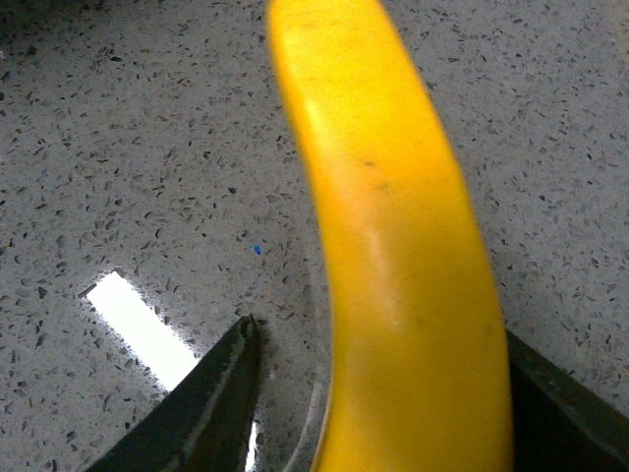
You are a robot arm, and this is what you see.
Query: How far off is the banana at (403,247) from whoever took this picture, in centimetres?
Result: 7.2 centimetres from the camera.
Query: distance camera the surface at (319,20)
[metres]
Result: I'd estimate 0.087 metres.
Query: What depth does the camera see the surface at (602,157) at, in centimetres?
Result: It's roughly 12.1 centimetres from the lens.
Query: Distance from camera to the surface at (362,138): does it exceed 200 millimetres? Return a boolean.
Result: false
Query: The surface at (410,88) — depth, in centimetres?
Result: Around 8.3 centimetres.
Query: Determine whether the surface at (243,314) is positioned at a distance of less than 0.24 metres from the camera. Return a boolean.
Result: true
